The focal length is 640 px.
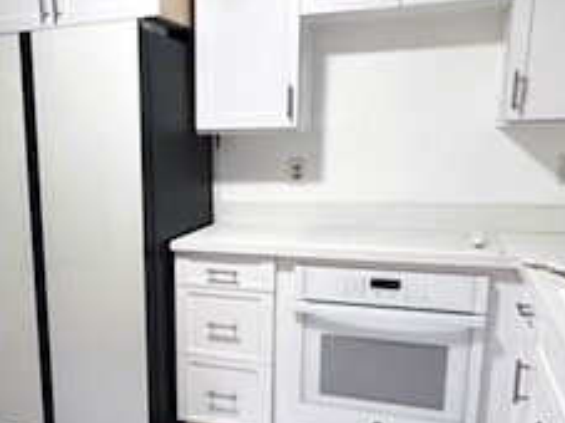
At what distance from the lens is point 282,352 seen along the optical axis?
2.60 meters

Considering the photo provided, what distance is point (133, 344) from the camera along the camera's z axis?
2493mm

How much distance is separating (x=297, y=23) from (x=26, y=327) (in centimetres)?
168

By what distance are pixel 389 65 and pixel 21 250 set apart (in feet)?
5.77

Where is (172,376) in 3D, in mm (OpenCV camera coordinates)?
(-487, 724, 2699)

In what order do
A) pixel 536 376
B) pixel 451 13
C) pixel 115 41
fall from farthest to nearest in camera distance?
1. pixel 451 13
2. pixel 115 41
3. pixel 536 376

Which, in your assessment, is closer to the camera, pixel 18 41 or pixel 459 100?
pixel 18 41

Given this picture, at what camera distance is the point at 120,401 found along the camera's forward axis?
2516 millimetres

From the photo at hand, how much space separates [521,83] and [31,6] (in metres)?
1.93

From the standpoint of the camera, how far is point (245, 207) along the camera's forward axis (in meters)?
3.15

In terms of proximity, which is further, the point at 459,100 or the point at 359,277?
the point at 459,100

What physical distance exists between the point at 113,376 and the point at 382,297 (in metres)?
1.11

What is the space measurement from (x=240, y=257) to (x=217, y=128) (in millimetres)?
592

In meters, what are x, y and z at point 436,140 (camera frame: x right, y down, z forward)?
(0.62, -0.28, 2.96)

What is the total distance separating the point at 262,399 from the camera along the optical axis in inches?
103

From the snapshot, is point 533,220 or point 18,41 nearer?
point 18,41

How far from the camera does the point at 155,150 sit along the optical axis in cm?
249

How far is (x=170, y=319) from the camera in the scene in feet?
8.75

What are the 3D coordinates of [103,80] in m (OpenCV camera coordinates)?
(-0.69, -0.49, 2.40)

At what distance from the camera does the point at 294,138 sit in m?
3.08

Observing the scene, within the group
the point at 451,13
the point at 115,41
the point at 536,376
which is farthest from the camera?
the point at 451,13

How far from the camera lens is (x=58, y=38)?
241cm

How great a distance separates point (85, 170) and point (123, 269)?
42 cm
